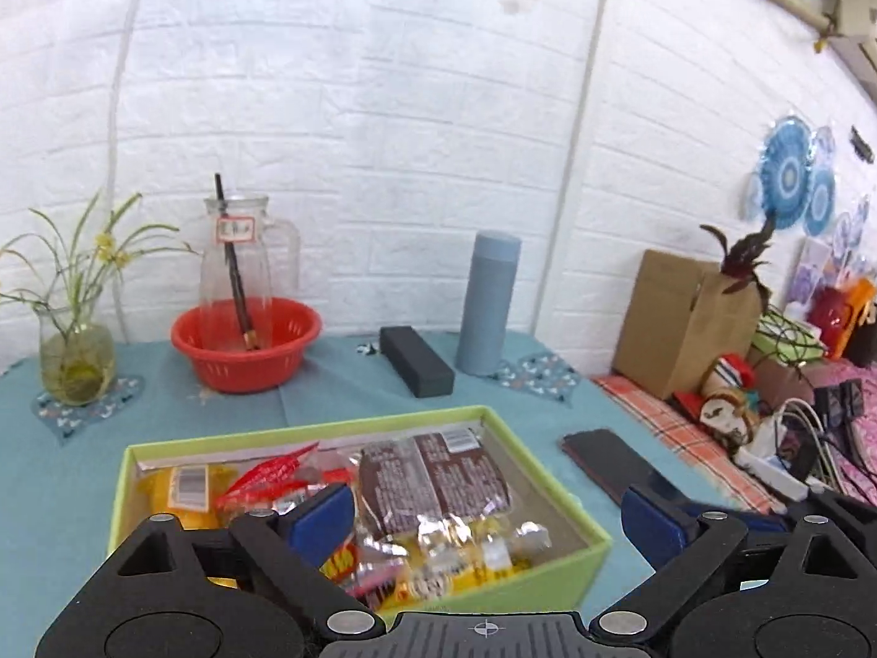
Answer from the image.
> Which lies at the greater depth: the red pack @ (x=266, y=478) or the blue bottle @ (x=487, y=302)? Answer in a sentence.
Ranking the red pack @ (x=266, y=478) and the blue bottle @ (x=487, y=302) by depth, the farther comes out as the blue bottle.
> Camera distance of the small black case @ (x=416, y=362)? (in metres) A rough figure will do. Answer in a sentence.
The camera is separated from the small black case @ (x=416, y=362) by 0.57 m.
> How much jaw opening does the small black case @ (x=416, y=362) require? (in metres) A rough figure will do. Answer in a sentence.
The true width of the small black case @ (x=416, y=362) is 0.06 m.
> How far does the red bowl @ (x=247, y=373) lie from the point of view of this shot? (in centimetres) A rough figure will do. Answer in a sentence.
The camera sees the red bowl @ (x=247, y=373) at a depth of 46 cm.
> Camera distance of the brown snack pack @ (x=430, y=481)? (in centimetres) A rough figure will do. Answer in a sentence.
In this image, the depth of the brown snack pack @ (x=430, y=481) is roughly 27 cm.
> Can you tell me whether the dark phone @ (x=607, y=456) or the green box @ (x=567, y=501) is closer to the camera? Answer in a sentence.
In this photo, of the dark phone @ (x=607, y=456) and the green box @ (x=567, y=501), the one closer to the camera is the green box.
